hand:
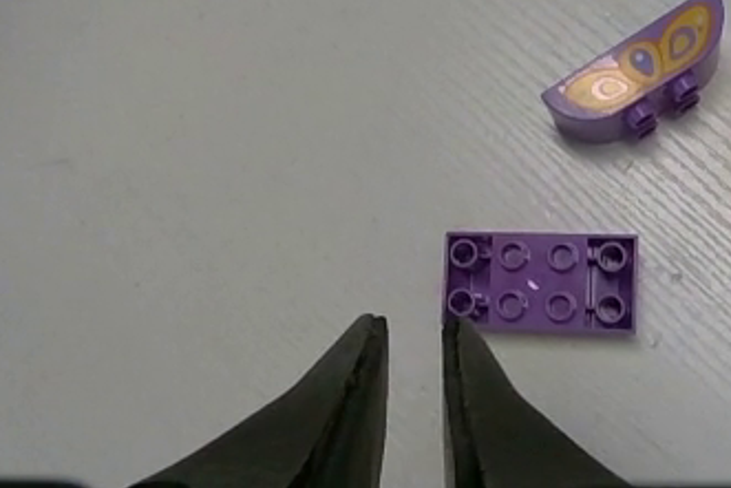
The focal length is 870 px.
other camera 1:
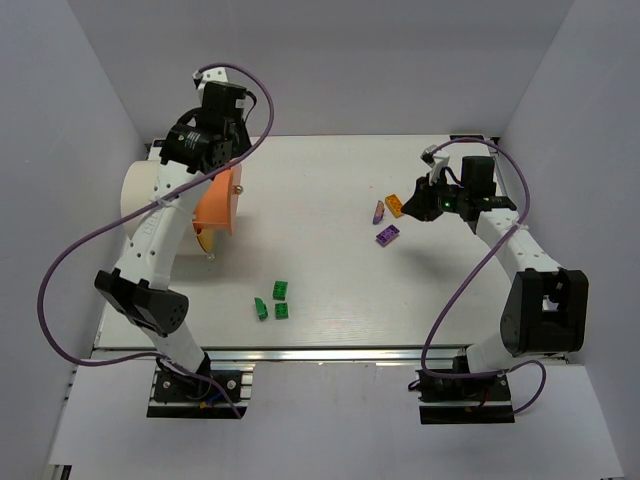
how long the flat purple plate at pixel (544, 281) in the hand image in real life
6.4 cm
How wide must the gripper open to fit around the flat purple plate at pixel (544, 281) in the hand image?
3.2 cm
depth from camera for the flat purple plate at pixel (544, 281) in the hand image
28.1 cm
